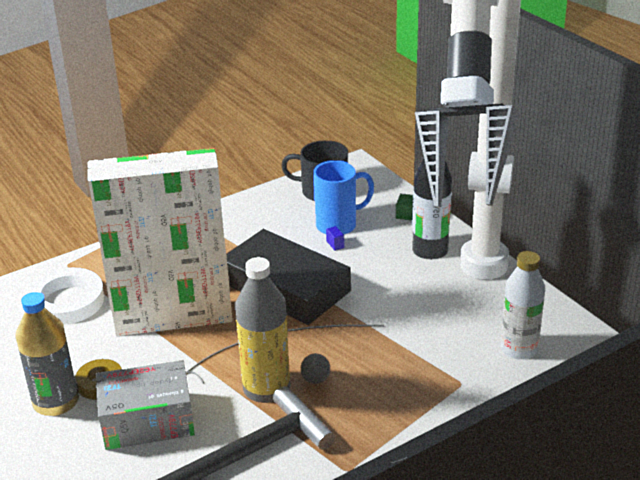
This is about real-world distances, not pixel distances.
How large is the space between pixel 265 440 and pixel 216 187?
13.97 inches

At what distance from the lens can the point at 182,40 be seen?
4.331 meters

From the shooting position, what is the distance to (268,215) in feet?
6.142

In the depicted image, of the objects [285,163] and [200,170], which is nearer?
[200,170]

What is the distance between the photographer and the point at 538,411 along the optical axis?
3.937 feet

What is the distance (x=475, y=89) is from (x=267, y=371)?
49.8cm

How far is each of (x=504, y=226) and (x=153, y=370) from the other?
79.7 cm

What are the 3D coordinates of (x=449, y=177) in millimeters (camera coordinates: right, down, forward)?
(203, -98, 1683)

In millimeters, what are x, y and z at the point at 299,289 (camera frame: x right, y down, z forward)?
(-31, 74, 1615)

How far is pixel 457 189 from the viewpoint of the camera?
6.787 ft

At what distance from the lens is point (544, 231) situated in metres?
1.882

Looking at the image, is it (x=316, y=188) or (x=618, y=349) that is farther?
(x=316, y=188)

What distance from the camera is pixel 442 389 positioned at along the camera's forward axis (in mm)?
1498

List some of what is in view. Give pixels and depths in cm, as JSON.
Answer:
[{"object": "hammer", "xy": [260, 438], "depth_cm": 139.8}, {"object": "ball", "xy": [315, 368], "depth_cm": 148.7}]

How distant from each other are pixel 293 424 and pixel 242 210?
56.2 centimetres

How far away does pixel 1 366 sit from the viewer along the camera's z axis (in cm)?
156.3

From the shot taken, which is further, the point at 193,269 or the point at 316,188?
the point at 316,188

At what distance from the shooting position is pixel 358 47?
13.882 ft
